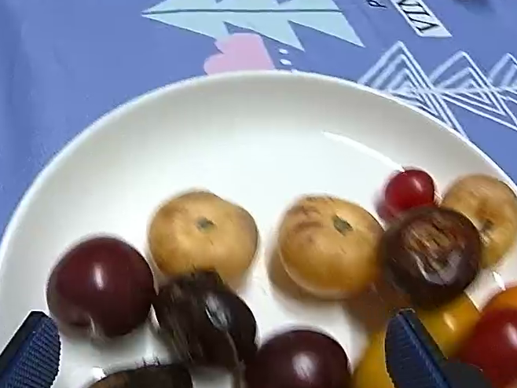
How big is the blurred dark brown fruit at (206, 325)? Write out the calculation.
Physical size: about 3.8 cm
Edge pixels: (178, 275), (232, 371)
Size in the image = sqrt((232 - 178)^2 + (371 - 275)^2) = 110 px
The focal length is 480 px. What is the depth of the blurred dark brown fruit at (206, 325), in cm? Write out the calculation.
Distance from the camera = focal length * physical size / size in the image = 480 * 3.8 / 110 = 16.6 cm
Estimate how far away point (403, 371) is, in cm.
10.3
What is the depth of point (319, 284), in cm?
18.8
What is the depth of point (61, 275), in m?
0.164
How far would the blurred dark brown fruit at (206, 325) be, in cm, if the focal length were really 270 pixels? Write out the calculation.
Distance from the camera = focal length * physical size / size in the image = 270 * 3.8 / 110 = 9.3 cm
